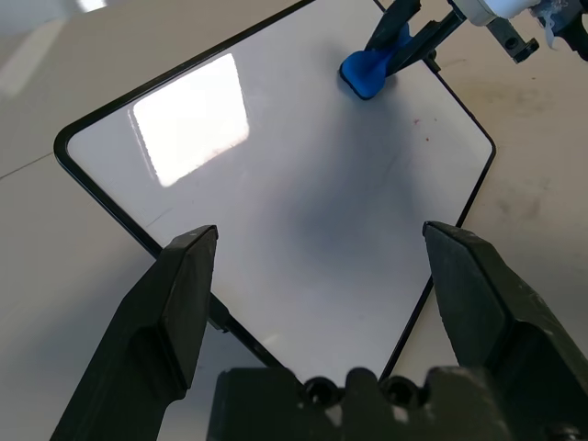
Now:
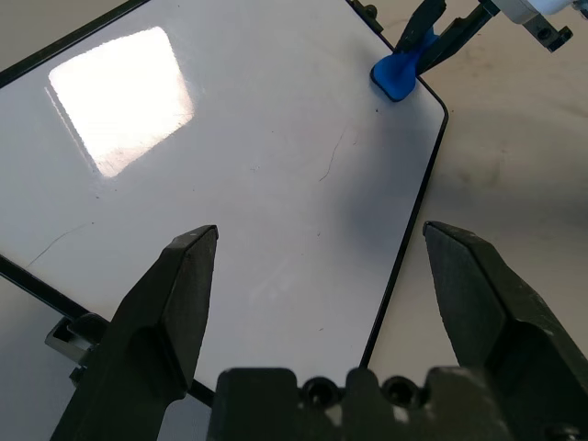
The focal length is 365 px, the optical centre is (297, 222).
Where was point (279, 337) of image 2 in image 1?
[316, 330]
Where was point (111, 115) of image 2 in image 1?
[197, 121]
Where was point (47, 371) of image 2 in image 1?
hidden
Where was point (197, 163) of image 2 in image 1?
[262, 169]
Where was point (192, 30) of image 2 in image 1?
[268, 56]
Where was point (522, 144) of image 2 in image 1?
[567, 183]
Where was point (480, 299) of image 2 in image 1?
on the gripper
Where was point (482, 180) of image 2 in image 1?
[523, 214]
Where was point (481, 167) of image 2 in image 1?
[523, 201]
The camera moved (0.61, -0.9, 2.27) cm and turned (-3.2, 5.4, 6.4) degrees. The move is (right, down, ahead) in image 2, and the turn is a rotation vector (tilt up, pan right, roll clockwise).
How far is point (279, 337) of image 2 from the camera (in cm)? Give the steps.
Same point in image 1: (316, 330)
Lens distortion: small
With the camera's turn undone = (316, 330) rotated by (3.2, -5.4, -6.4) degrees = (292, 307)
Parallax in y = 307 - 337 = -30 px
Pixels from centre = 307 - 222 = 85 px
Depth = (focal length * move down - pixels from centre * move ahead) / parallax = (365 * (-0.9) - 85 * 2.27) / (-30) = (-328.5 - 192.95) / (-30) = -521.45 / (-30) = 17.4 cm
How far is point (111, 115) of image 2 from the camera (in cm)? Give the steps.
Same point in image 1: (197, 121)
Lens distortion: small
With the camera's turn undone = (197, 121) rotated by (3.2, -5.4, -6.4) degrees = (144, 109)
Parallax in x = 144 - 111 = 33 px
Pixels from centre = 144 - 297 = -153 px
Depth = (focal length * move right - pixels from centre * move ahead) / parallax = (365 * 0.61 - (-153) * 2.27) / 33 = (222.65 - (-347.31)) / 33 = 569.96 / 33 = 17.3 cm
